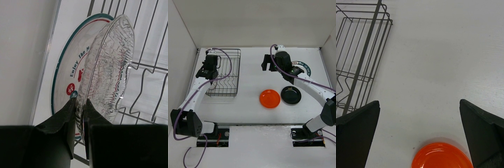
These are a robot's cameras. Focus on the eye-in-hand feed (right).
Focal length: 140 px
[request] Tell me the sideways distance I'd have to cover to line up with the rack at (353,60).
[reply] left: 23.1 centimeters
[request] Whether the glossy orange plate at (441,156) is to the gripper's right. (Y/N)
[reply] Y
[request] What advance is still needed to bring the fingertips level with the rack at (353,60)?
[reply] 28.3 centimeters
